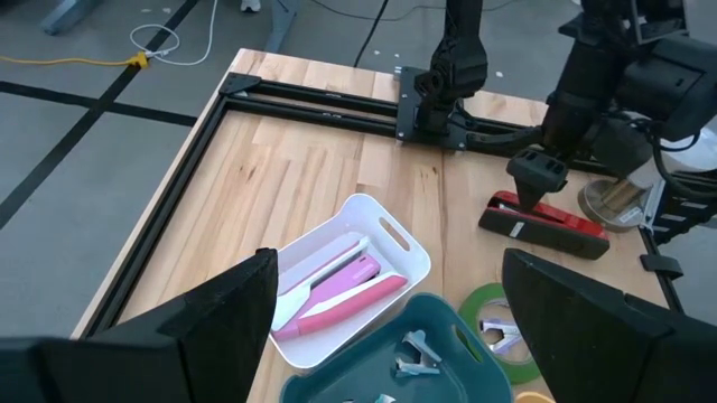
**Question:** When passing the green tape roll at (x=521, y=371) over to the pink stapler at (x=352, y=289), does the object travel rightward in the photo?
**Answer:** no

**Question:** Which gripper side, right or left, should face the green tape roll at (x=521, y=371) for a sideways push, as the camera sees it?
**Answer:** right

